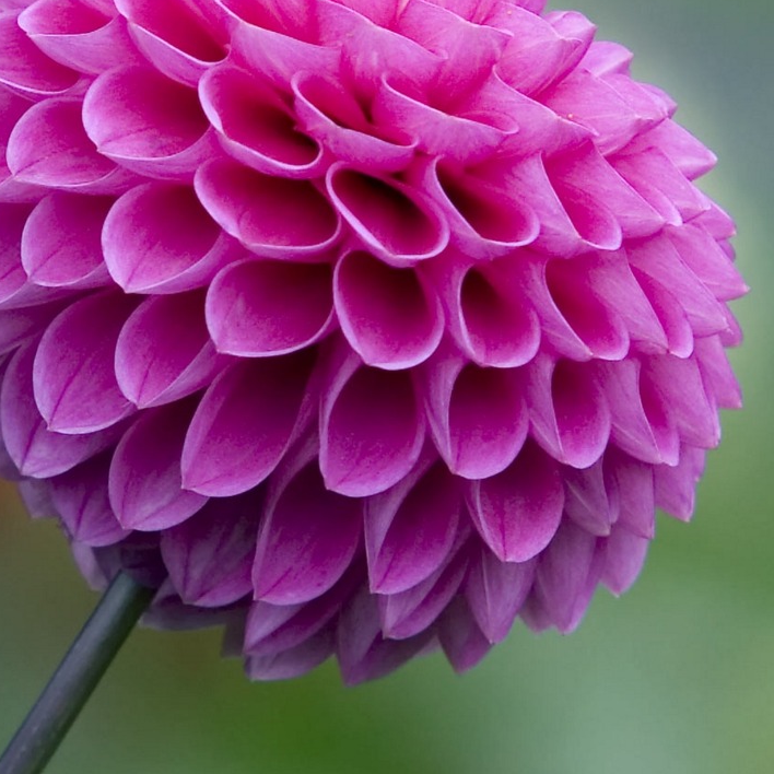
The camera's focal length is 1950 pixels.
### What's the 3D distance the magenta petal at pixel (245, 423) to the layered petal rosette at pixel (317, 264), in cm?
approx 1.6 cm

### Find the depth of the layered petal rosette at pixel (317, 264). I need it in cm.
I'd say 17.4 cm.

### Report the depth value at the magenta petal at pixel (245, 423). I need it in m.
Looks like 0.169 m.

